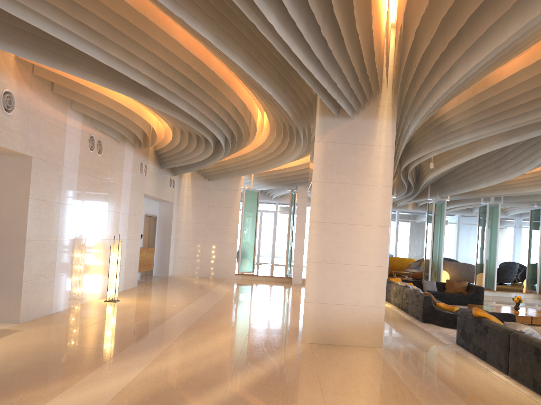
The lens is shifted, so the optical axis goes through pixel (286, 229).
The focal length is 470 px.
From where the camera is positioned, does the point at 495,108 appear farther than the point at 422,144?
No

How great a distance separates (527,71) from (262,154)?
24.9 ft

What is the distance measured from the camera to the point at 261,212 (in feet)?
80.4

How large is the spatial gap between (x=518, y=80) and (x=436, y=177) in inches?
334

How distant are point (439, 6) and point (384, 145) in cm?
287

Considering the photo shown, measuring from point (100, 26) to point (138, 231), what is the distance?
8.32 metres

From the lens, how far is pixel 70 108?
8419 mm

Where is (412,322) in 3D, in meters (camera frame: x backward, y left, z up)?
(-9.88, -2.66, -1.96)

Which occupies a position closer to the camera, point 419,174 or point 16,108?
point 16,108

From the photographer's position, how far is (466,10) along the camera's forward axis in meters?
4.25

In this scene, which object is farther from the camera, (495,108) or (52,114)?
(52,114)

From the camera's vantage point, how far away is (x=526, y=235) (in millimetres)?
23746

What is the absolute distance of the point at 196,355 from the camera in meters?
6.04

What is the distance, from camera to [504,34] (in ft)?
14.0

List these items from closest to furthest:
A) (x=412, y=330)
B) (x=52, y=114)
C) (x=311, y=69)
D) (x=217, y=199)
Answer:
(x=311, y=69) → (x=52, y=114) → (x=412, y=330) → (x=217, y=199)

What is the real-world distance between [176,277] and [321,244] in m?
10.3

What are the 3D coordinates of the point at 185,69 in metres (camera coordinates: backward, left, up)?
(-6.48, 1.40, 2.21)

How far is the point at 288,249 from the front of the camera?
57.2 feet

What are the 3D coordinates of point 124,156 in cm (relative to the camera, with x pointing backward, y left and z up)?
(-1135, 392, 178)

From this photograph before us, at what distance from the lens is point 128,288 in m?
12.3

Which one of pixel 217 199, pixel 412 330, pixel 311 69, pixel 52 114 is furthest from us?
pixel 217 199

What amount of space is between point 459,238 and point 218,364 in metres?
21.3

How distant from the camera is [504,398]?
200 inches
